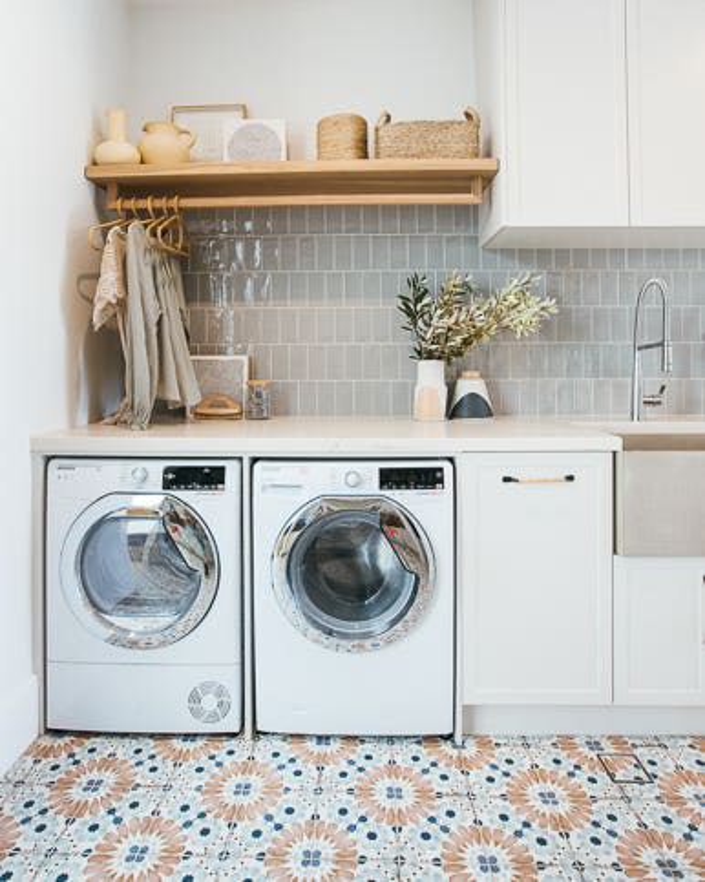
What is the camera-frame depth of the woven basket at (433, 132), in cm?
247.5
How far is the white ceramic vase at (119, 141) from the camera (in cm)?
245.1
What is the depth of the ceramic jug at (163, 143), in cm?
248.6
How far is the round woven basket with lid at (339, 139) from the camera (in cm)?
250.6
